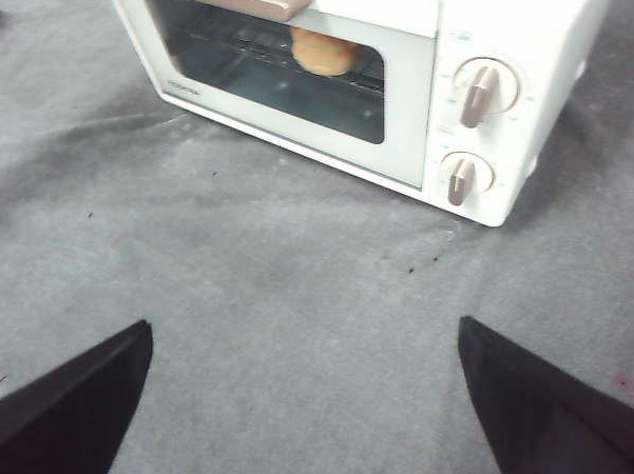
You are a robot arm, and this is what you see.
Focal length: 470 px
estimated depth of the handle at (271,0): 29 centimetres.
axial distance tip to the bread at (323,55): 27 centimetres.
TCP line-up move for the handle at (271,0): 2 centimetres left; 9 centimetres up.
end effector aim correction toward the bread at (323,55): 1 centimetre right; 6 centimetres up.
